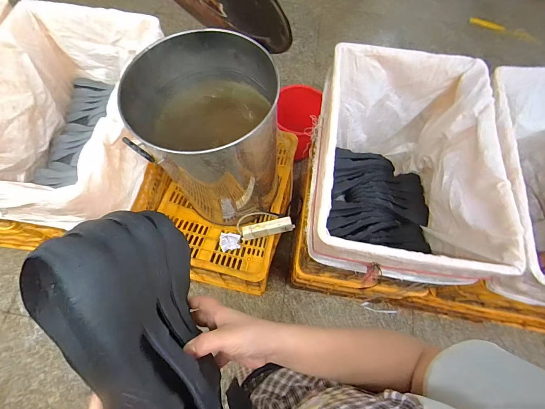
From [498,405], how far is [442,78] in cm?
98.1

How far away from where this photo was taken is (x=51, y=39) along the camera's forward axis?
1.03 m

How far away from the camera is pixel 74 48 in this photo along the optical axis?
3.422ft

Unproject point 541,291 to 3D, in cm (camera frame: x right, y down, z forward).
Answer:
(60.6, 19.6, 64.0)

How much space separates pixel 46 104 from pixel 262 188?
2.686 ft

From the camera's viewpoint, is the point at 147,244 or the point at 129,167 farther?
the point at 129,167

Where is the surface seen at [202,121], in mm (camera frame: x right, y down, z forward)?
(-214, -253, 868)

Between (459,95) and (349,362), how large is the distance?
90.2cm

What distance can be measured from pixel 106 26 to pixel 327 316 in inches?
57.06

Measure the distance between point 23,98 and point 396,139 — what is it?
1.37m

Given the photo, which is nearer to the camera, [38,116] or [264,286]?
[38,116]

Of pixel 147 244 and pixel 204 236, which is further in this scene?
pixel 204 236

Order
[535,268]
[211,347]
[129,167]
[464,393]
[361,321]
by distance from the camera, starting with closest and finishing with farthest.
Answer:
[464,393] → [211,347] → [535,268] → [129,167] → [361,321]

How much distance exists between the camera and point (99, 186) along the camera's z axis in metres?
0.71

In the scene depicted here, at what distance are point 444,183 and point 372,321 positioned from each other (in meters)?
0.77

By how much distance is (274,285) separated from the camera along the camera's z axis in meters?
1.38

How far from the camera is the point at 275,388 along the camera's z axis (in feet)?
1.49

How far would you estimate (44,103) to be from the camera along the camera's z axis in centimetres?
99.9

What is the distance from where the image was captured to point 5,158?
0.91 metres

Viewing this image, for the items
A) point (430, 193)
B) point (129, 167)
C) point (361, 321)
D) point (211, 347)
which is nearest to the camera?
point (211, 347)

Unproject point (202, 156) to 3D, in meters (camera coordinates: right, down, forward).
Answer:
(-0.159, -0.110, 0.651)

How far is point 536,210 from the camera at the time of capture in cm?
107.3

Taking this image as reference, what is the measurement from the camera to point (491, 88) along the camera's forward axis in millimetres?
847
